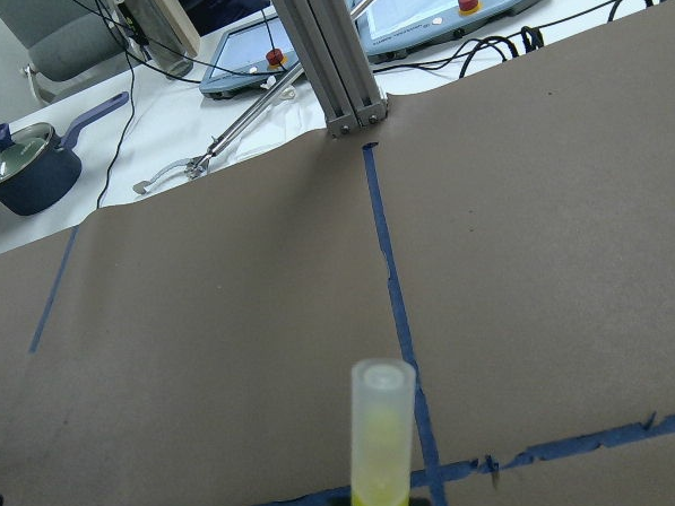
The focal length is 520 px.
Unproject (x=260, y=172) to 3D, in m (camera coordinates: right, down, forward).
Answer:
(-0.089, -0.094, 0.604)

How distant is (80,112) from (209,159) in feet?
1.745

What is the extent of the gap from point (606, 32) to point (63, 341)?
2.116 feet

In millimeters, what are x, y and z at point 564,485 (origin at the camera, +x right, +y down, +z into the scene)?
(130, 133, 301)

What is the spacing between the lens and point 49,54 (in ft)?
6.865

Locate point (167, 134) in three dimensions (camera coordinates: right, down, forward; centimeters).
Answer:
(-31.2, -21.8, 95.9)

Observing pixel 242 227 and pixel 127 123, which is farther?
pixel 127 123

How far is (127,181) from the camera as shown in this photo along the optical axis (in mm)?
912

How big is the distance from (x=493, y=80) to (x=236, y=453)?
1.432ft

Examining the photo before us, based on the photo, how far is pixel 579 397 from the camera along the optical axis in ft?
1.072

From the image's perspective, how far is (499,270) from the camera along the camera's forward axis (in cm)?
40.5

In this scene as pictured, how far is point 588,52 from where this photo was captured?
0.519 m

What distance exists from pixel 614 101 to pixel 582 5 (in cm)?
35.8

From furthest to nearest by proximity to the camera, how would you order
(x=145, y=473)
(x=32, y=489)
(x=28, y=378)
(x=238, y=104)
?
(x=238, y=104) > (x=28, y=378) > (x=32, y=489) > (x=145, y=473)

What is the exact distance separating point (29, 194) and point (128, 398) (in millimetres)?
625

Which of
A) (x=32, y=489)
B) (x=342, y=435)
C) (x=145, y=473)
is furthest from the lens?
(x=32, y=489)

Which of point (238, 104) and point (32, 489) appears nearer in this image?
point (32, 489)

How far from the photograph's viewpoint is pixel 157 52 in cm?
107.3

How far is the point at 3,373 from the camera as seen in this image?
55.5 cm

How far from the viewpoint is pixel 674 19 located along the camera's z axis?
0.502m

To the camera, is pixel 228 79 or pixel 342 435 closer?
pixel 342 435

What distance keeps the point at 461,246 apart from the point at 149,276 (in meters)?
0.334

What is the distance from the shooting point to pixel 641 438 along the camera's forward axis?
0.987 feet
